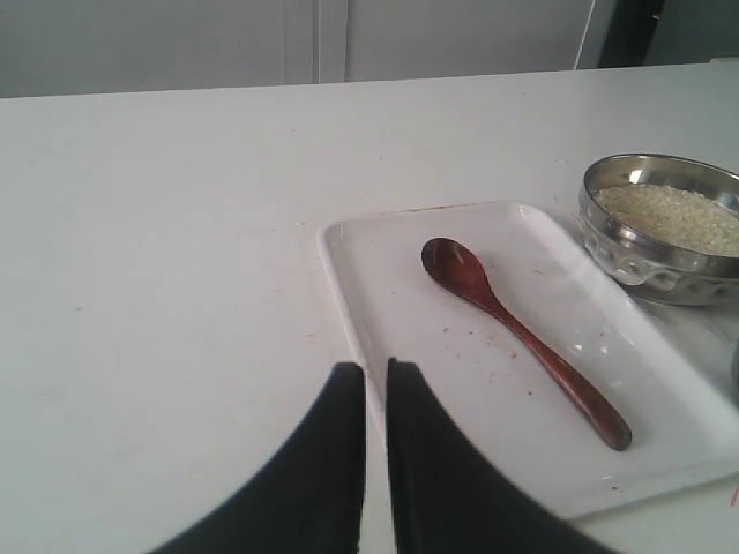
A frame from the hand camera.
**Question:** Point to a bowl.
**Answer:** (647, 260)

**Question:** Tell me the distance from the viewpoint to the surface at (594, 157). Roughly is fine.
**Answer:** 64cm

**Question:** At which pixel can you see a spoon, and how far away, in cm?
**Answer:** (524, 338), 40cm

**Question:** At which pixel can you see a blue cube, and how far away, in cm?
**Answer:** no blue cube in view

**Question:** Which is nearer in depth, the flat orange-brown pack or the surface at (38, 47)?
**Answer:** can't see any flat orange-brown pack

